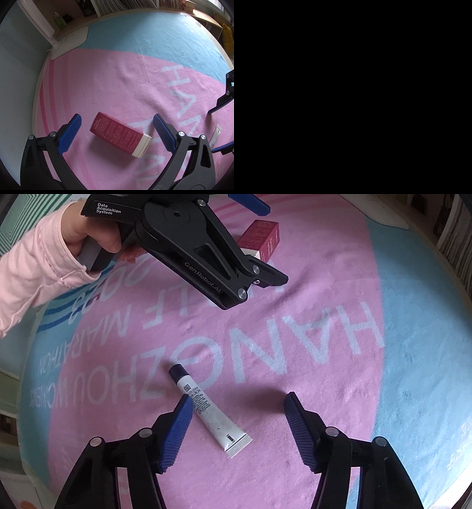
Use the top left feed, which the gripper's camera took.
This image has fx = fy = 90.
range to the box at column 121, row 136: 3.4 in
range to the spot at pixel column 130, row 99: 5.1 in
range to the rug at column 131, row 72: 5.7 in
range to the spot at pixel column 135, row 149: 3.1 in
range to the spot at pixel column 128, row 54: 6.3 in
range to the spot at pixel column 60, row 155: 1.7 in
